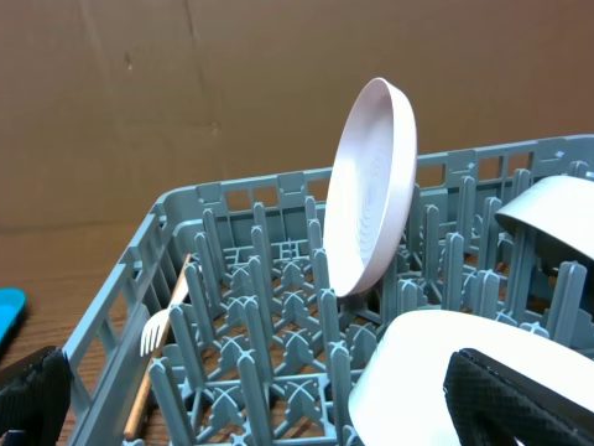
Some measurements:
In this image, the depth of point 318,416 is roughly 10.8 inches.
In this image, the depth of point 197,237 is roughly 14.1 inches.
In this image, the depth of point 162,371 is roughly 8.8 inches.
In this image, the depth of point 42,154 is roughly 23.6 inches.
